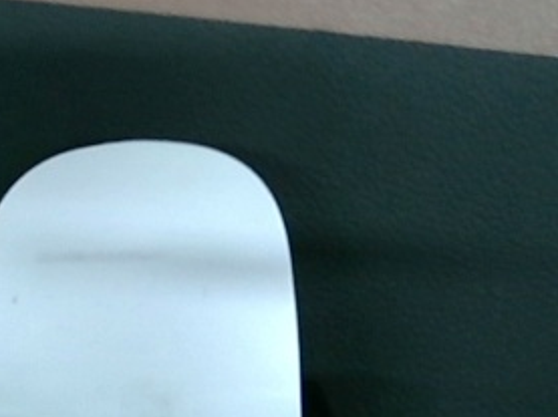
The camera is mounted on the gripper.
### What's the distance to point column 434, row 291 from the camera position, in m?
0.163 m.

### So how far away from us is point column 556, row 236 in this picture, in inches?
6.4 in.

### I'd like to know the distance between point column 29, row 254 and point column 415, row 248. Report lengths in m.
0.075 m.

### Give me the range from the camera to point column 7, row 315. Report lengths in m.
0.137 m.

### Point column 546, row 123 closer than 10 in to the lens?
Yep.

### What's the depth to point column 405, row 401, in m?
0.169 m.

